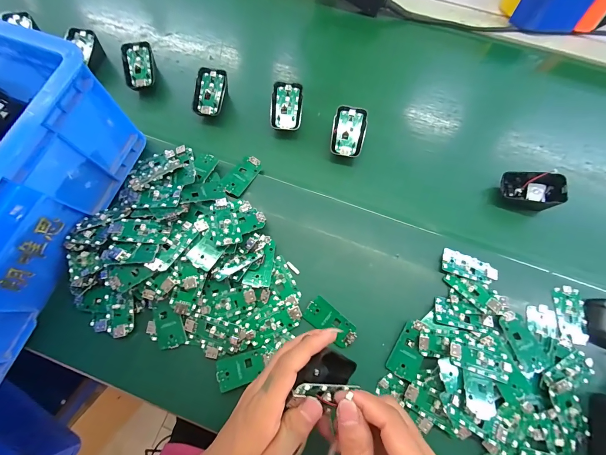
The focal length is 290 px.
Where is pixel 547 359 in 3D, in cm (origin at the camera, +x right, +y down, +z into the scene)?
(26.9, 14.5, 32.0)

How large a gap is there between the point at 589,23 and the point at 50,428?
1.25 meters

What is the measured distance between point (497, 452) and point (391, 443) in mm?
194

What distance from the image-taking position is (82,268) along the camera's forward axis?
33.1cm

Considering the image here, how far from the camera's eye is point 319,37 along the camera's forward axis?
59.2 cm

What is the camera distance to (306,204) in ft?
1.28

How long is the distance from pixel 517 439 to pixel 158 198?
0.47 metres

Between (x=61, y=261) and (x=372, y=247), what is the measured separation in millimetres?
380

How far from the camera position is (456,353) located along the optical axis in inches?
12.34

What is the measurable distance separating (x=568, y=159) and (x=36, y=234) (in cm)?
69.5

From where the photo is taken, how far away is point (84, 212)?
0.36 meters

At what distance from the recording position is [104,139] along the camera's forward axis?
1.155 ft

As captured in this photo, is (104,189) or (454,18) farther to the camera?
(454,18)

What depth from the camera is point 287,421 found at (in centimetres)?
21.7

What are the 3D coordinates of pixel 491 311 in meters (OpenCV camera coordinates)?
(0.215, 0.096, 0.332)

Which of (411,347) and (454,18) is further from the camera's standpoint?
(454,18)

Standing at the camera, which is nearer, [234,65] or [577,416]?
[577,416]

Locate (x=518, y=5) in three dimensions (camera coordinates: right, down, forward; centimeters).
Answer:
(36.9, -37.9, 49.7)

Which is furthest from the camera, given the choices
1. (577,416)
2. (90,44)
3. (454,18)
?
(454,18)

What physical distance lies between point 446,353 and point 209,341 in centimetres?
26.3

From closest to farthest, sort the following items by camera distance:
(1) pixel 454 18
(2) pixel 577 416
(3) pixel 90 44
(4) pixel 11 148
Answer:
(4) pixel 11 148 < (2) pixel 577 416 < (3) pixel 90 44 < (1) pixel 454 18

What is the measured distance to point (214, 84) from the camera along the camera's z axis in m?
0.43

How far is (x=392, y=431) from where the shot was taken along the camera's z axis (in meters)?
0.20
